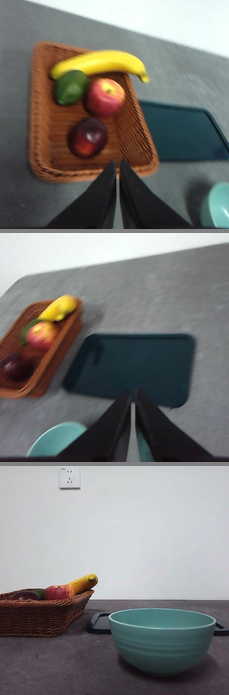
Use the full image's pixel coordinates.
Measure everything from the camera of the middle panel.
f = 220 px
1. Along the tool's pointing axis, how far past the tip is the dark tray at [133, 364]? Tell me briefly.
Still 12.1 in.
